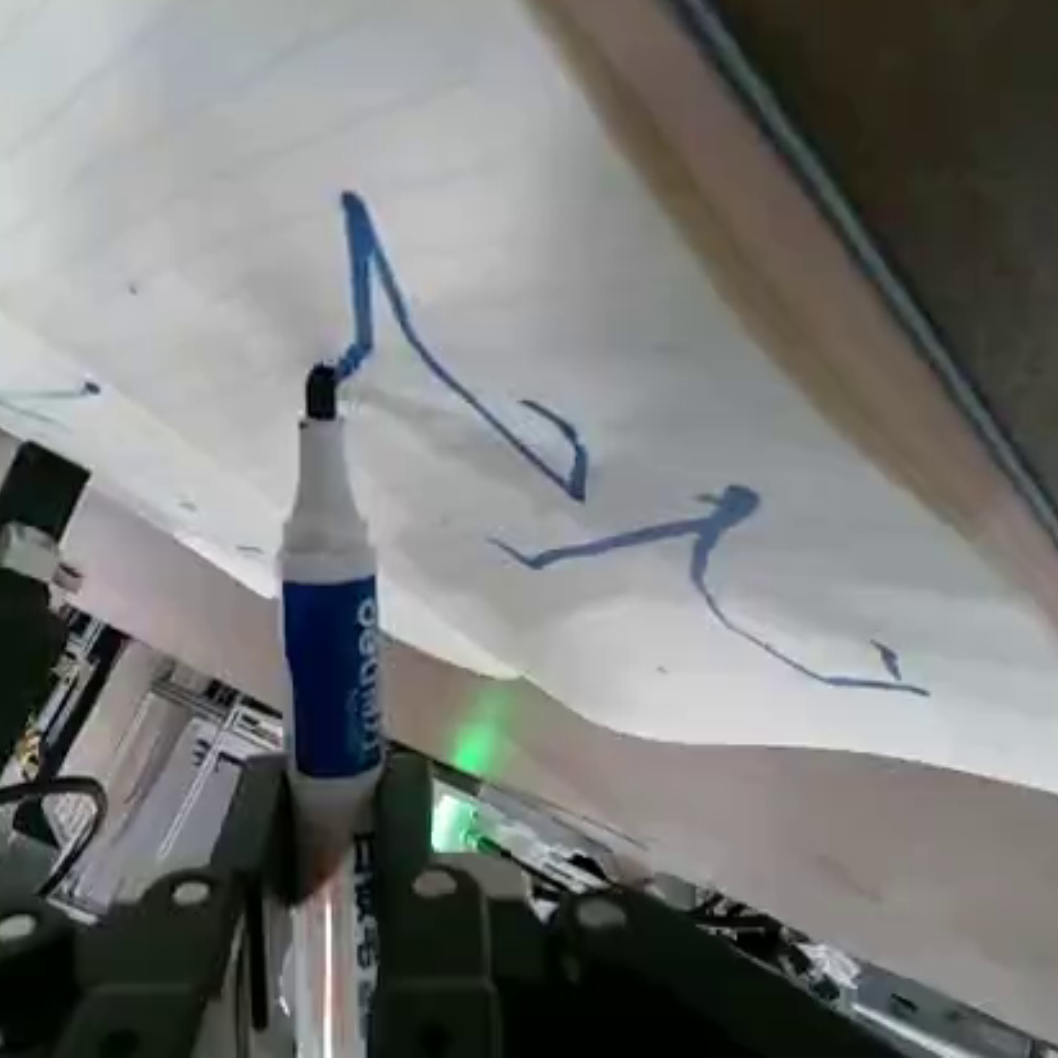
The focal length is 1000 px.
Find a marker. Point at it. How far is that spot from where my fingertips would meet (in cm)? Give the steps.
Where the fingertips would meet: pixel (344, 794), depth ≈ 15.6 cm
Marker: pixel (329, 568), depth ≈ 13.2 cm
Forward = object depth - fingertip depth = 13.2 - 15.6 = -2.4 cm
Right of the fingertips ≈ -0.1 cm
Down from the fingertips ≈ -3.8 cm
Total distance = sqrt(forward^2 + right^2 + down^2) = sqrt((-2.4)^2 + (-0.1)^2 + (-3.8)^2) = 4.5 cm
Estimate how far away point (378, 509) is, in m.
0.183
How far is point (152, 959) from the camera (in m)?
0.096
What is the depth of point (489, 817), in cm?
85.5
